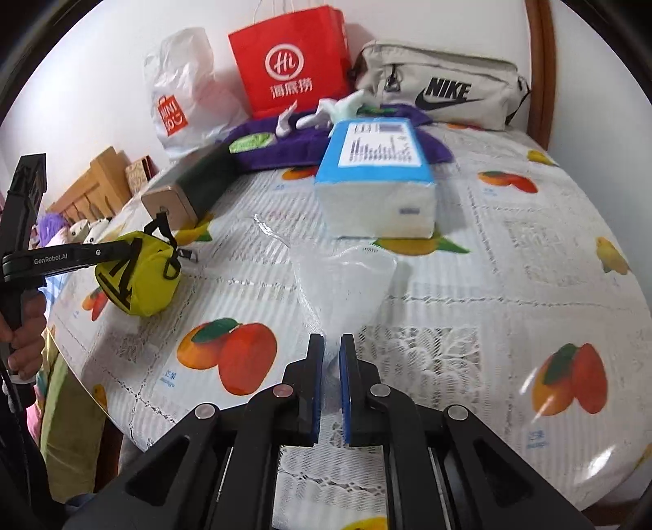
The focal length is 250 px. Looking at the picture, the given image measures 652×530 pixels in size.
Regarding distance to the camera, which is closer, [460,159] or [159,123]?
[460,159]

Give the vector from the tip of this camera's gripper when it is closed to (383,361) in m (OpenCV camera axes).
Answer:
(0.028, 0.011, 0.005)

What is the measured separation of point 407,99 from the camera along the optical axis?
0.378 m

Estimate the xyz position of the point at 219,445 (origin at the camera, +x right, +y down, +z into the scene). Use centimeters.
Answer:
(-3.2, 4.7, 5.4)

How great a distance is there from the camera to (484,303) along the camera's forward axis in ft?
0.476

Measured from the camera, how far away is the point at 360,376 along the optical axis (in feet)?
0.266

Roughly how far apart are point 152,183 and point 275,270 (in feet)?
1.689

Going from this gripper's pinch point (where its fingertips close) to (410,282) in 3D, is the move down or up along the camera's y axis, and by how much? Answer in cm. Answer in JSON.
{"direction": "up", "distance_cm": 3.3}

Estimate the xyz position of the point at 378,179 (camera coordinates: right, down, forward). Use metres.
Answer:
(0.032, -0.067, 0.162)

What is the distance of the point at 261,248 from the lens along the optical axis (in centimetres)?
21.7

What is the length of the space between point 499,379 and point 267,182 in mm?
317

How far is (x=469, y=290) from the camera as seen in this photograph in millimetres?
155

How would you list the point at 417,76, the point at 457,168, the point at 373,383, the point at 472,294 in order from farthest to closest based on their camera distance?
1. the point at 417,76
2. the point at 457,168
3. the point at 472,294
4. the point at 373,383

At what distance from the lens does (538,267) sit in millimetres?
154

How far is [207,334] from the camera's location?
167mm

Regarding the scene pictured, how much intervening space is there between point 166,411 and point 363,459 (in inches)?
5.18

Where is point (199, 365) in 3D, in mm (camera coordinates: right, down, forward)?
(-92, 61, 150)

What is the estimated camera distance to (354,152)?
19.1 cm

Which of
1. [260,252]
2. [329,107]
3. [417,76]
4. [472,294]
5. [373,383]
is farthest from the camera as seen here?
[417,76]

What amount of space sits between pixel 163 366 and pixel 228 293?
81 millimetres

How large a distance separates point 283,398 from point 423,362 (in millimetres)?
91

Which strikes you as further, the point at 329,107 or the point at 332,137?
the point at 329,107

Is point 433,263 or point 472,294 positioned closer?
point 472,294

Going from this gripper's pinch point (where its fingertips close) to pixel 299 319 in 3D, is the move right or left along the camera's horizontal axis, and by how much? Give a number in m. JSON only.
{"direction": "left", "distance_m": 0.022}

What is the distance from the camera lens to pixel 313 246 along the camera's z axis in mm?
202

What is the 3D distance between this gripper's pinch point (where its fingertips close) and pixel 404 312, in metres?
0.053

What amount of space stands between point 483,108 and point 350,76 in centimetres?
28.5
